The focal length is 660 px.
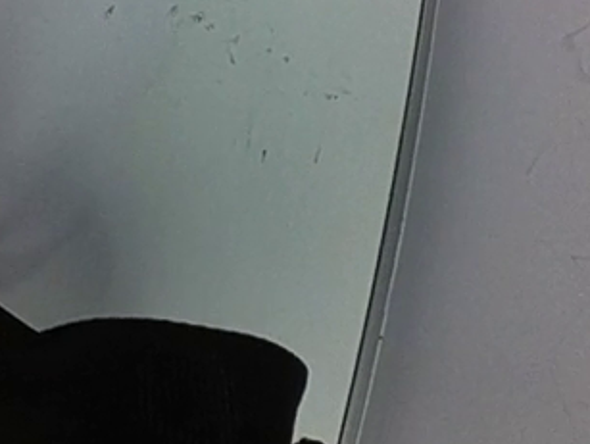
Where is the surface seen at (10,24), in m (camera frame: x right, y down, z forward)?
(-0.110, -0.074, 0.230)

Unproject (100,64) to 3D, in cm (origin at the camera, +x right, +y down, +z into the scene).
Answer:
(-7.9, -6.3, 25.4)

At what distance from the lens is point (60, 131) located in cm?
24.4

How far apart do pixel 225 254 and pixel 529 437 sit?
0.522 ft

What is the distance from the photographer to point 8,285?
0.753 feet

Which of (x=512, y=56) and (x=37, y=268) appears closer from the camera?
(x=37, y=268)

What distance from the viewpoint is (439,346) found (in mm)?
329

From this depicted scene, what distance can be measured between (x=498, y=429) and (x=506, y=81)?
18.3cm

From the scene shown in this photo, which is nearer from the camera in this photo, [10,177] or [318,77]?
[10,177]

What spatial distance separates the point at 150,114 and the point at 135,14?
4.3 centimetres

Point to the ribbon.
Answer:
(64, 414)

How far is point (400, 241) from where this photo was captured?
1.162 ft

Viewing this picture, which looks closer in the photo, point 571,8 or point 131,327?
point 131,327

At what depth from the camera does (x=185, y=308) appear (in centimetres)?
27.5

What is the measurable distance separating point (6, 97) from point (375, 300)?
205mm

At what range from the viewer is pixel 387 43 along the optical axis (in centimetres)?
35.5

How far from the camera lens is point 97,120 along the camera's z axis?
25.3 cm

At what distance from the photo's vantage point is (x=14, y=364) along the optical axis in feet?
0.721
